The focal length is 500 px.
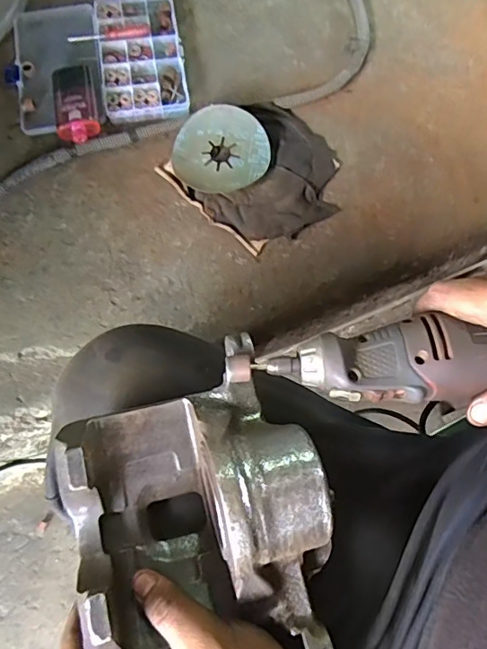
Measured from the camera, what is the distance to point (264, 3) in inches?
26.91

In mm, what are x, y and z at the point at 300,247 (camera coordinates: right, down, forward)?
(63, -85, 568)

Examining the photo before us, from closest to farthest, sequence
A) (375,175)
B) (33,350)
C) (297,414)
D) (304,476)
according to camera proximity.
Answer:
(304,476), (297,414), (33,350), (375,175)

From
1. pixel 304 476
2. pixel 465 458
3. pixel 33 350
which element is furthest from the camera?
pixel 33 350

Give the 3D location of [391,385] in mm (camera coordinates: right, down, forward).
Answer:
(77, 32, 261)

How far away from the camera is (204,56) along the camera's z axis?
2.130 feet

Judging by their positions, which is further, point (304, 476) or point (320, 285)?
point (320, 285)

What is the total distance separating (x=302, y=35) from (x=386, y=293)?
14.09 inches

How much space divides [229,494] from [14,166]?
0.52m

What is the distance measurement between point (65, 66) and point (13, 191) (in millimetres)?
175

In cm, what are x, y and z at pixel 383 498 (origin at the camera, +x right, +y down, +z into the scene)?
(8.8, 11.0, 31.2)

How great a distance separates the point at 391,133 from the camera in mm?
626

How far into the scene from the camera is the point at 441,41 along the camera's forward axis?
0.67 meters

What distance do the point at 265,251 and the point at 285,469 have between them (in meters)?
0.36

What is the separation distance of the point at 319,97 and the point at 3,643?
0.79m

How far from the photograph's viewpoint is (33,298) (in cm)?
53.6

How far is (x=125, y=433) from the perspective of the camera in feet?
0.92

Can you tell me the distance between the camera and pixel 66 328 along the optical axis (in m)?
0.53

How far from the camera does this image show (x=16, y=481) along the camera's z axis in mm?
685

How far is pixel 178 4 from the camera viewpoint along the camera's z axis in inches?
26.29

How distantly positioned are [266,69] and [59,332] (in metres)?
0.42

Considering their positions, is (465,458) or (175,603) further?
(465,458)

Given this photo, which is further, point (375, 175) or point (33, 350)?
point (375, 175)
